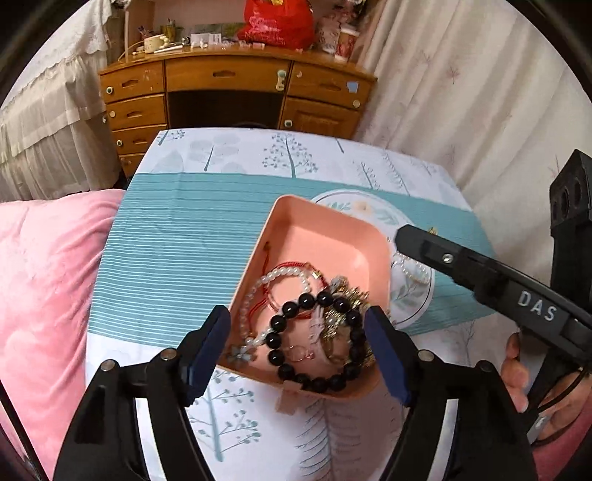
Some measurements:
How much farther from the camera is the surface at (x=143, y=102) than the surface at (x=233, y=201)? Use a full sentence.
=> The camera's distance to the surface at (x=143, y=102) is greater than its distance to the surface at (x=233, y=201) by 373 mm.
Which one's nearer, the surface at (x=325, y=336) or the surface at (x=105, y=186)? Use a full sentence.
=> Of the surface at (x=325, y=336) and the surface at (x=105, y=186), nearest the camera position is the surface at (x=325, y=336).
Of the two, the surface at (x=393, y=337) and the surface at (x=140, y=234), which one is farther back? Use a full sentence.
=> Checking the surface at (x=393, y=337) against the surface at (x=140, y=234), the farther from the camera turns out to be the surface at (x=140, y=234).
